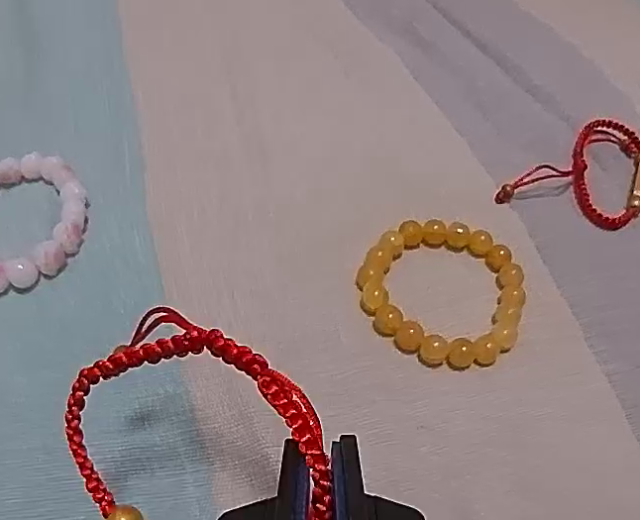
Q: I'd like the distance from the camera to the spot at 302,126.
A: The distance from the camera to the spot at 302,126 is 288 mm.
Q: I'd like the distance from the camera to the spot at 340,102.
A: The distance from the camera to the spot at 340,102 is 304 mm.
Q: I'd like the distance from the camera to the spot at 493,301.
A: The distance from the camera to the spot at 493,301 is 228 mm.
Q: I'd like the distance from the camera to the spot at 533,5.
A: The distance from the camera to the spot at 533,5 is 422 mm.
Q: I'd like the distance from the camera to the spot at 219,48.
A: The distance from the camera to the spot at 219,48 is 334 mm.
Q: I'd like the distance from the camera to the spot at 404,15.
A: The distance from the camera to the spot at 404,15 is 381 mm.
